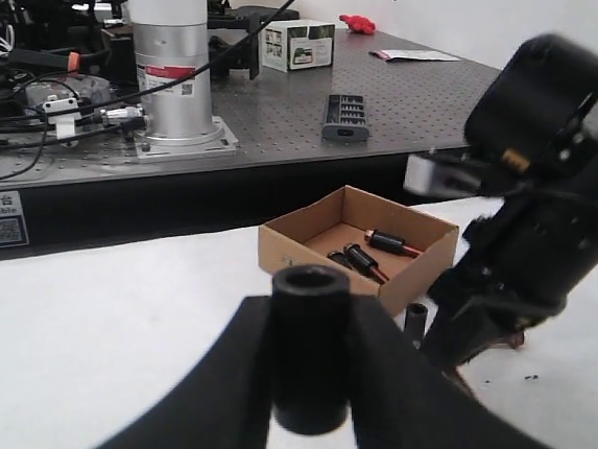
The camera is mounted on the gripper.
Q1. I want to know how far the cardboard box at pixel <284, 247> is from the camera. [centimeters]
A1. ~50.1 centimetres

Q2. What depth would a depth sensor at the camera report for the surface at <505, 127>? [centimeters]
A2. ~23.3 centimetres

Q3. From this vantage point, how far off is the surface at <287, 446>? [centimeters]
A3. ~35.9 centimetres

